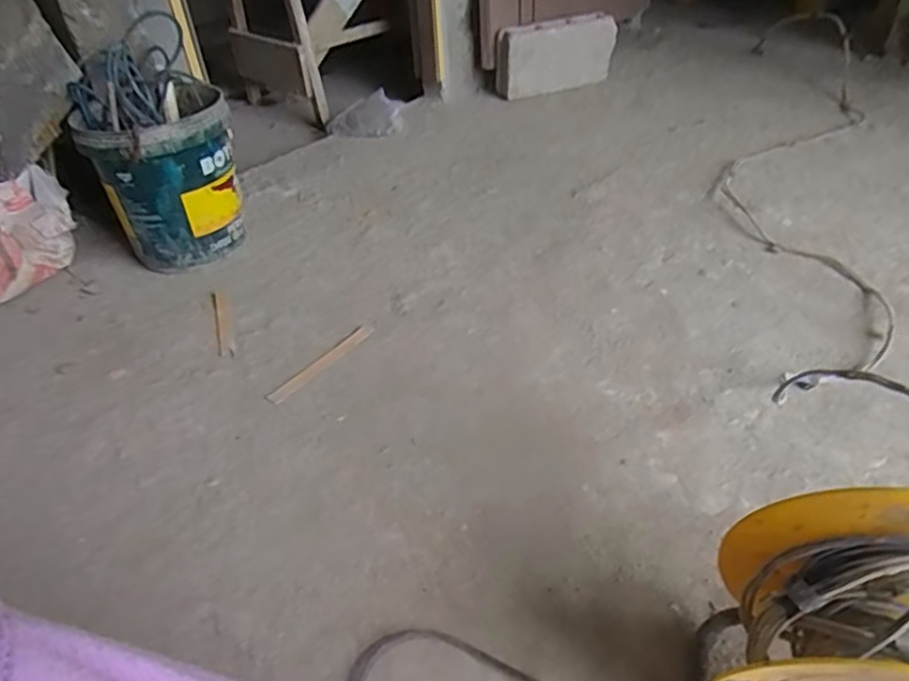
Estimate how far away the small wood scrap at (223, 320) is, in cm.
125.8
